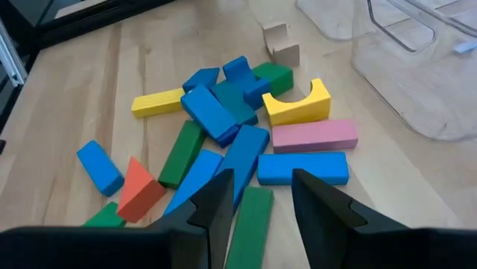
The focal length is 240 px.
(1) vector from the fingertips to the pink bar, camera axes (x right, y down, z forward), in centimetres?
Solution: (7.1, -1.9, 11.1)
